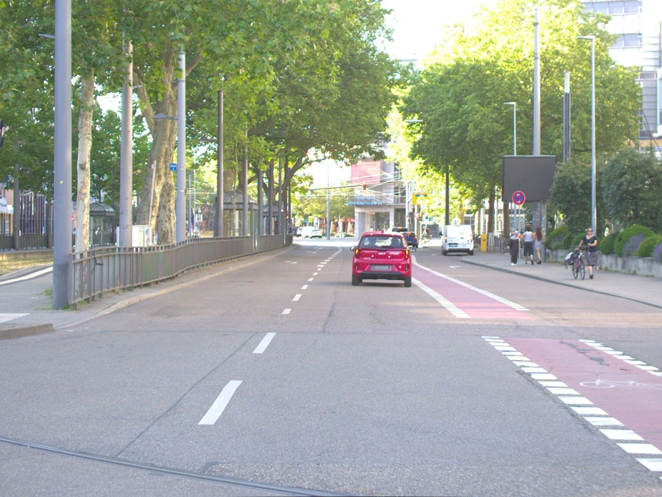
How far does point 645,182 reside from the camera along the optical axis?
49196mm

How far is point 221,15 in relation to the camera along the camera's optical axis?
88.2ft

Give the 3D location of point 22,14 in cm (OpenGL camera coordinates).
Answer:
(-582, 439, -2678)

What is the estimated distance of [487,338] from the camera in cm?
1970

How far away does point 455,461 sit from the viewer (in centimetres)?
924

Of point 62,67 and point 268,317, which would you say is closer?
point 268,317

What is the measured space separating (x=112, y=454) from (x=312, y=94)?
6281 centimetres

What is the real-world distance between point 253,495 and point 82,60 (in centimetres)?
1770

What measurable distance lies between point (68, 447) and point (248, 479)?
5.98ft

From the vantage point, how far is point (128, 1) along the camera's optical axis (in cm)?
2713

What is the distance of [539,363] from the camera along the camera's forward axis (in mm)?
16490

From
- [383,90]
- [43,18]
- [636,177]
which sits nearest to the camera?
[43,18]

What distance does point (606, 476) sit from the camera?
8867 mm

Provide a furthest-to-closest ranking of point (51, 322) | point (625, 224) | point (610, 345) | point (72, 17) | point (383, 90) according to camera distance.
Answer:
1. point (383, 90)
2. point (625, 224)
3. point (72, 17)
4. point (51, 322)
5. point (610, 345)

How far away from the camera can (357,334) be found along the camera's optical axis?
2005cm

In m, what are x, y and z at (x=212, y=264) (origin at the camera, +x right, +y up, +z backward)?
(-3.79, -0.51, -45.25)

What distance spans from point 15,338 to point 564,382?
310 inches

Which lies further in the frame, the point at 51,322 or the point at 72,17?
the point at 72,17

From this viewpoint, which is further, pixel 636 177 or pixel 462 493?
pixel 636 177

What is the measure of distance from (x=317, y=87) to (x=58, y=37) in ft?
156

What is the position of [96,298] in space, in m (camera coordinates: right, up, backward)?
(-4.30, -0.92, -26.00)

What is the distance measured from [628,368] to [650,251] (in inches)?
1198

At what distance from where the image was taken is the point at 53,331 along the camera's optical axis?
19.7 metres
